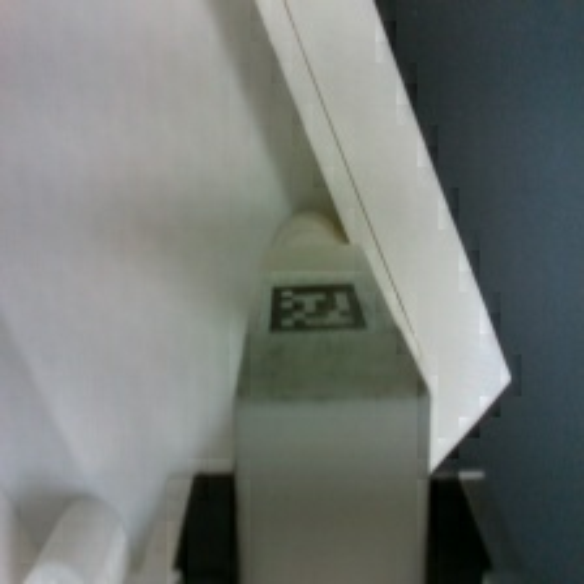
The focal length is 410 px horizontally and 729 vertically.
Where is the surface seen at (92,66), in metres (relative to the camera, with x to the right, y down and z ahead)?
(-0.073, -0.045, 0.149)

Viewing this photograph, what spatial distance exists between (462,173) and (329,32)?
6.2 cm

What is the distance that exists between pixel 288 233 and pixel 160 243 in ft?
0.164

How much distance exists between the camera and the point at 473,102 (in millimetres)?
146

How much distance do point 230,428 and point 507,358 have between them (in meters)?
0.109

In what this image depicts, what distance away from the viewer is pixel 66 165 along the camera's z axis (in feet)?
0.506

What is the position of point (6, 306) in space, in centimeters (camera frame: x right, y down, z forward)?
(-11.5, 0.4, 16.3)

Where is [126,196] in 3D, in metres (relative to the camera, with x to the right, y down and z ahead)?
(-0.064, -0.019, 0.155)

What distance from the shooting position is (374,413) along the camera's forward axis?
6.4 centimetres

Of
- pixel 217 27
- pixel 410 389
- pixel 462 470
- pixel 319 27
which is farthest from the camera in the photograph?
pixel 462 470

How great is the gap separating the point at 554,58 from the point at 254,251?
0.112 metres

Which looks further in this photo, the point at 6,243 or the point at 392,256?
the point at 6,243

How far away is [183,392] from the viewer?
0.165 m

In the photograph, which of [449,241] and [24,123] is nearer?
[449,241]

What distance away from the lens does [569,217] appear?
0.493 ft

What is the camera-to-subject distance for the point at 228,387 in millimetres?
164

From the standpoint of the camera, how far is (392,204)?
0.407ft

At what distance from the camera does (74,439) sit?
0.170m

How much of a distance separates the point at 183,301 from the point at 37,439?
0.072m

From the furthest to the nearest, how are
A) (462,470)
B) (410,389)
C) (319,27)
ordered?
1. (462,470)
2. (319,27)
3. (410,389)

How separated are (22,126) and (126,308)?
0.053 m

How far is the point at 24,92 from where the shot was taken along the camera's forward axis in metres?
0.151

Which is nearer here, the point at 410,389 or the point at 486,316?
the point at 410,389
